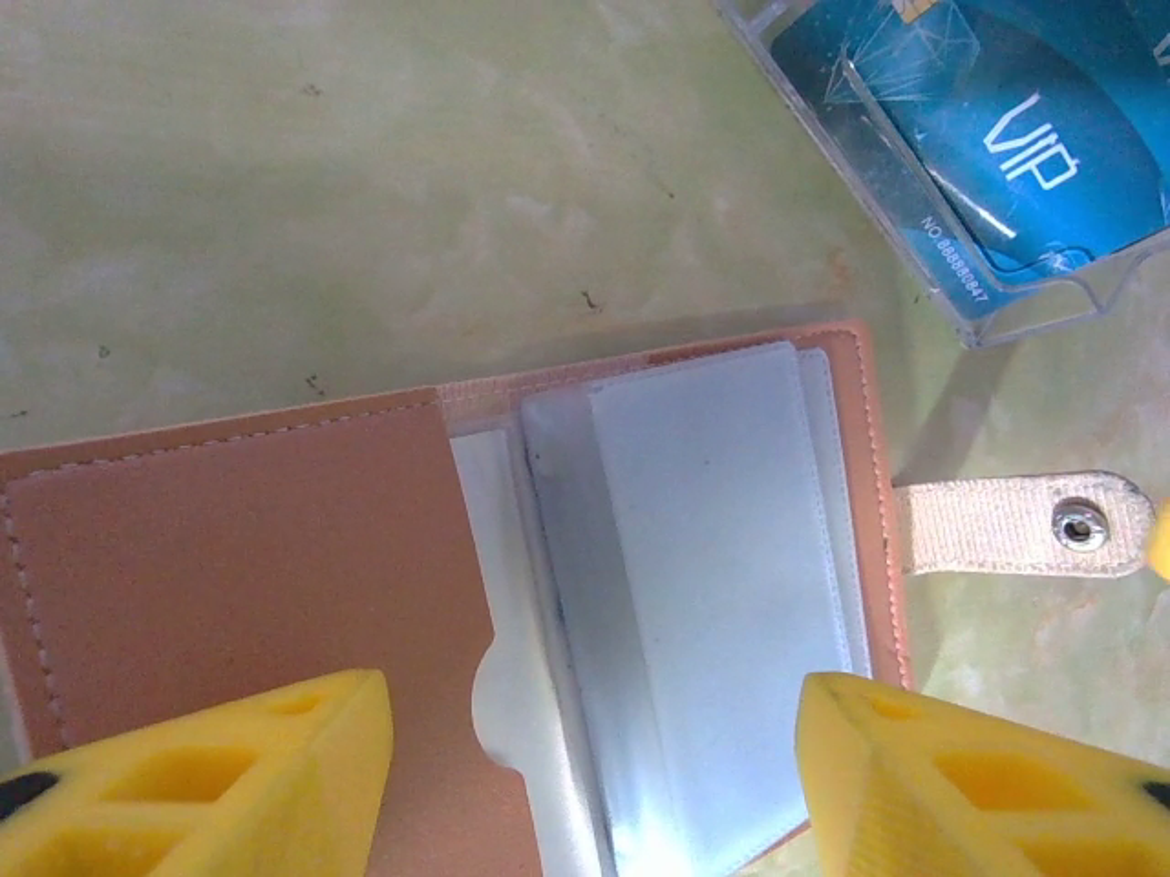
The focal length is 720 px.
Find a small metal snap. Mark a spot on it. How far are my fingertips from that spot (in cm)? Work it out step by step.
Where the fingertips would meet: pixel (593, 662), depth ≈ 9.5 cm
Small metal snap: pixel (1079, 521), depth ≈ 14.7 cm
Forward = object depth - fingertip depth = 14.7 - 9.5 = 5.2 cm
Right of the fingertips ≈ 10.1 cm
Down from the fingertips ≈ -1.3 cm
Distance = √(forward² + right² + down²) = √(5.2² + 10.1² + (-1.3)²) = 11.4 cm
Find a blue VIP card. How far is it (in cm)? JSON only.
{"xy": [1000, 126], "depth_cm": 15.2}
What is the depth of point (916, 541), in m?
0.17
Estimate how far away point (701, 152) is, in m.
0.15
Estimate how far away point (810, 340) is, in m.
0.16
